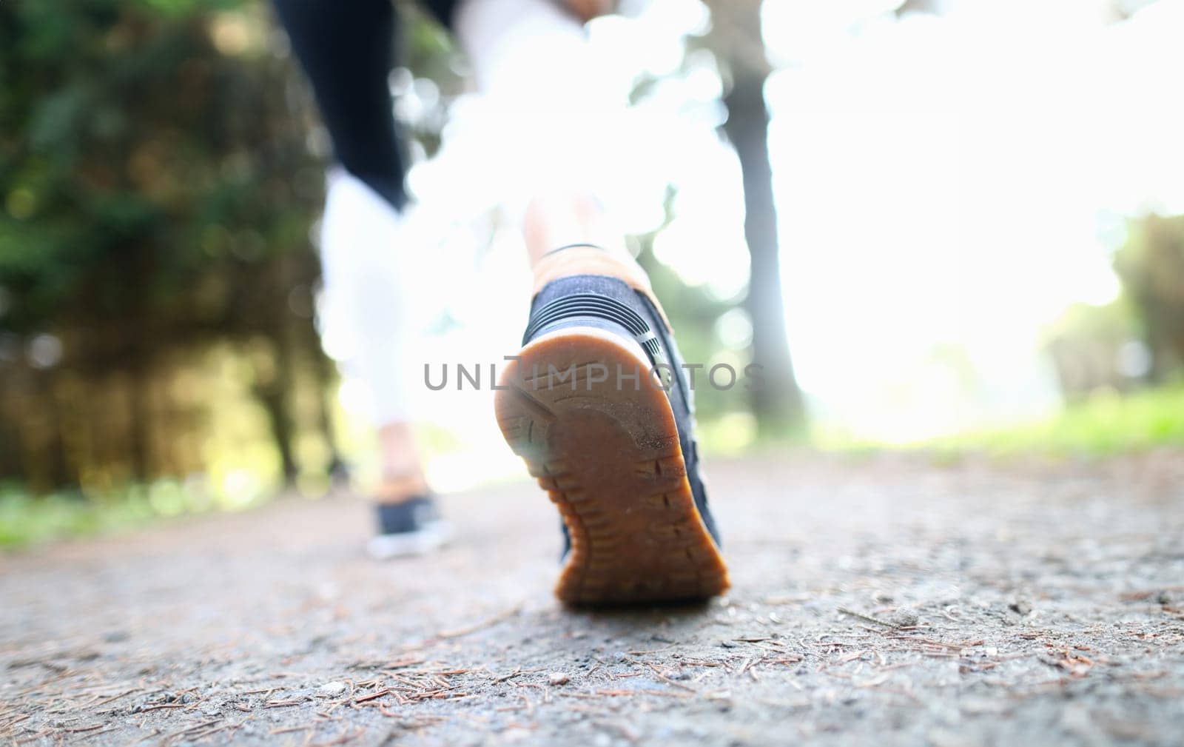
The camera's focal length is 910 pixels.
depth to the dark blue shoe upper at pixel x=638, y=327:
20.1 inches
